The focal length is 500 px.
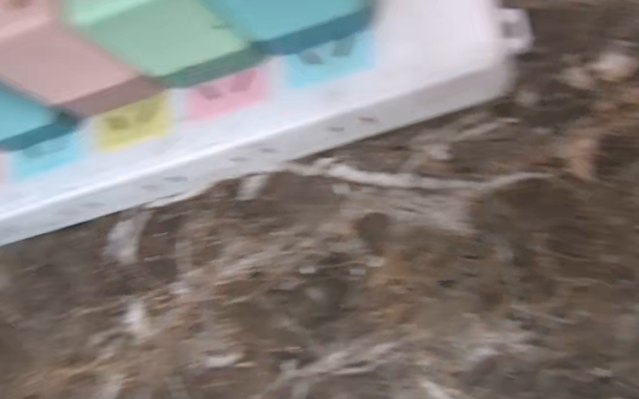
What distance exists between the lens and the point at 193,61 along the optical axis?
0.192 meters

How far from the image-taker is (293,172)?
0.724ft

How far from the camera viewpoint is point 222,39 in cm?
18.1

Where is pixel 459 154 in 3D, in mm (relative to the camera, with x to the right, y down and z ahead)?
(54, -17, 186)

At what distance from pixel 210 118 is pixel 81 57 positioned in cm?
4.0

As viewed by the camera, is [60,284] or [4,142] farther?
[60,284]

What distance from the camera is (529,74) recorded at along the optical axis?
177 mm

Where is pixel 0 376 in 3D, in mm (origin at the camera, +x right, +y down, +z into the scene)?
(-137, 77, 277)

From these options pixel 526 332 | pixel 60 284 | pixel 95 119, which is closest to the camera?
pixel 526 332

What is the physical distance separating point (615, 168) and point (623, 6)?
0.192 feet

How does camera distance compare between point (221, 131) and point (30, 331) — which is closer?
point (221, 131)

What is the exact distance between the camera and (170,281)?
241mm

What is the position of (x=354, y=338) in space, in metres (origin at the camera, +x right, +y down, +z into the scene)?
(0.015, 0.051, 0.195)

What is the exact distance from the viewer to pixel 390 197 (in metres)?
0.197

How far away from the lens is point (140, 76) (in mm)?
202

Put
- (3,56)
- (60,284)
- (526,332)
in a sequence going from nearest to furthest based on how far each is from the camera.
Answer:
(526,332) < (3,56) < (60,284)

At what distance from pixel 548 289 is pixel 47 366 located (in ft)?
0.737

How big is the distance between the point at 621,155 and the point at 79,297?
0.790 feet

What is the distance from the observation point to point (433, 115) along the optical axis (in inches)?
7.45

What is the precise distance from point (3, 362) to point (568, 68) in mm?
279

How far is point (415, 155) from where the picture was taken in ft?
0.639

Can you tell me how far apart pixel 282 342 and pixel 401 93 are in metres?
0.105
